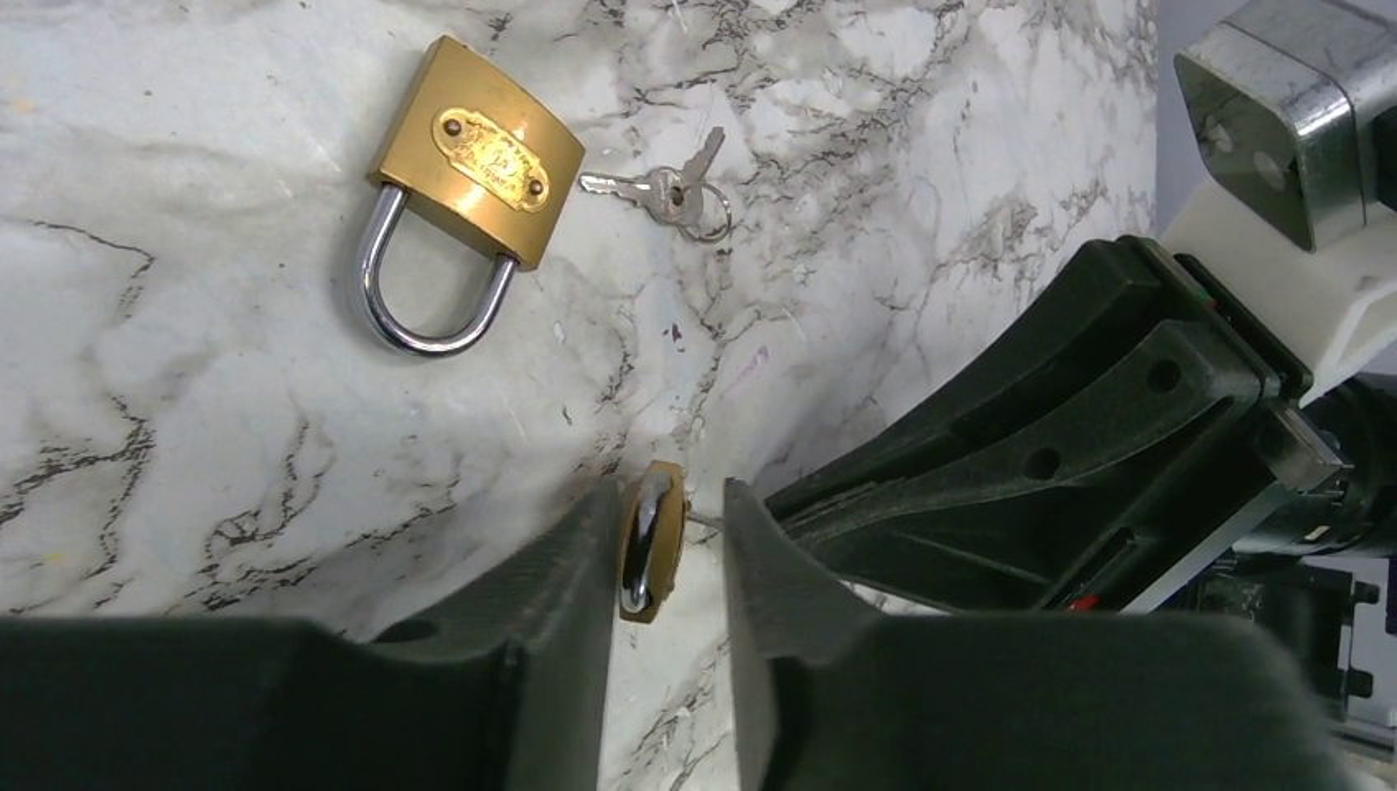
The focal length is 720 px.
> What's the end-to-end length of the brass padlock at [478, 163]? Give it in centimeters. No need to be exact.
Approx. 6 centimetres.
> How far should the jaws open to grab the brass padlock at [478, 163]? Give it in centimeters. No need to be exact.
Approx. 4 centimetres.
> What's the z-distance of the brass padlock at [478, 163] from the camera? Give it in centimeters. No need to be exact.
Approx. 14 centimetres.
